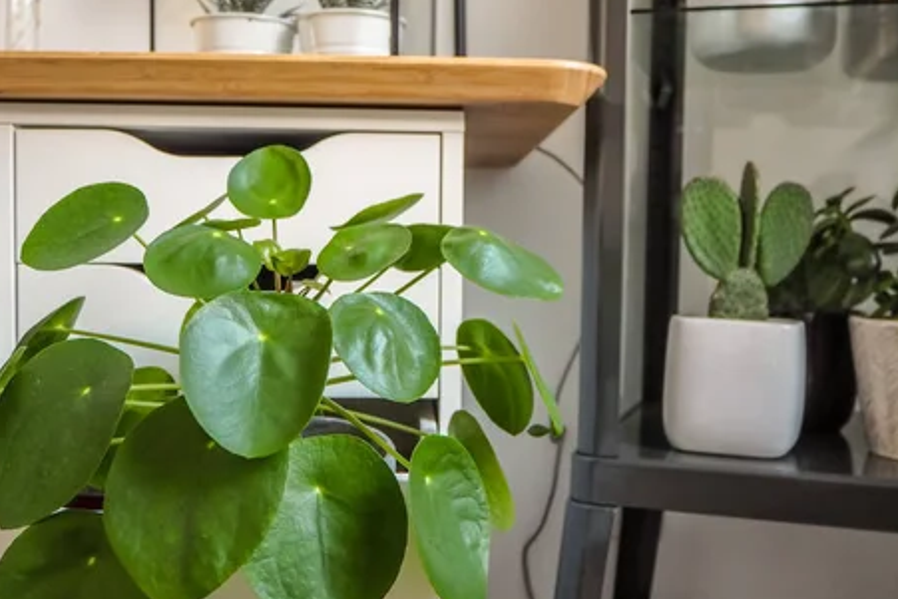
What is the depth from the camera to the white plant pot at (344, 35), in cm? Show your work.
Opposite edges: (297, 29), (391, 33)
True span across the view ≈ 9.9 cm
Apparent span = sqrt((391 - 297)^2 + (33 - 29)^2) = 94 px
Focal length ≈ 990 px
Depth = focal length * true span / apparent span = 990 * 9.9 / 94 = 104.3 cm
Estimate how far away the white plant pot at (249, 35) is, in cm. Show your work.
Opposite edges: (193, 32), (295, 32)
True span across the view ≈ 10.8 cm
Apparent span = 295 - 193 = 102 px
Depth = focal length * true span / apparent span = 990 * 10.8 / 102 = 104.8 cm
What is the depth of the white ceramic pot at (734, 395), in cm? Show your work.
Opposite edges: (662, 387), (806, 387)
True span across the view ≈ 14.0 cm
Apparent span = 806 - 662 = 144 px
Depth = focal length * true span / apparent span = 990 * 14.0 / 144 = 96.2 cm
